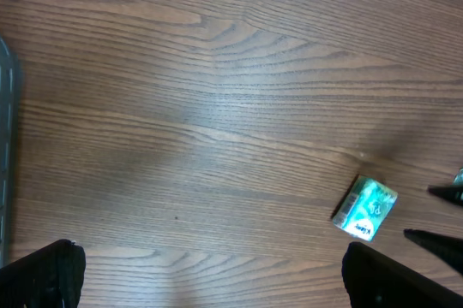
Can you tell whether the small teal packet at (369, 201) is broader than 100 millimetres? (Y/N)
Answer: N.
